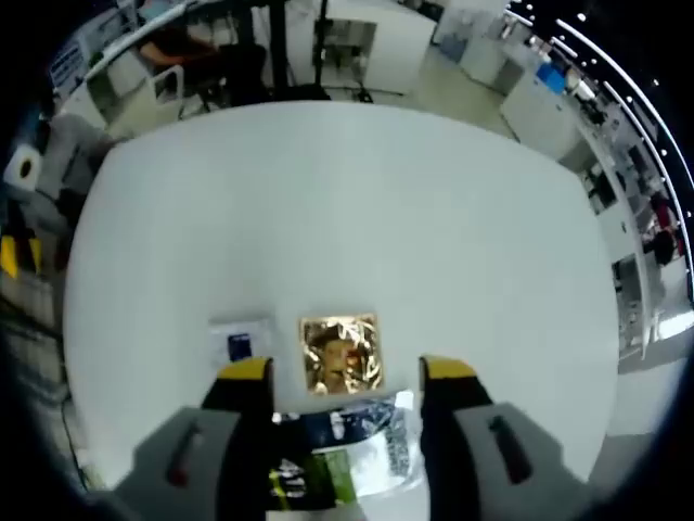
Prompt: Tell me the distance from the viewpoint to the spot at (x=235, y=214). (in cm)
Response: 20.0

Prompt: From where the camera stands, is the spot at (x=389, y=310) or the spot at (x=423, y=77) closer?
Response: spot at (x=389, y=310)

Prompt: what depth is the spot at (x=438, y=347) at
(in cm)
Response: 18.6

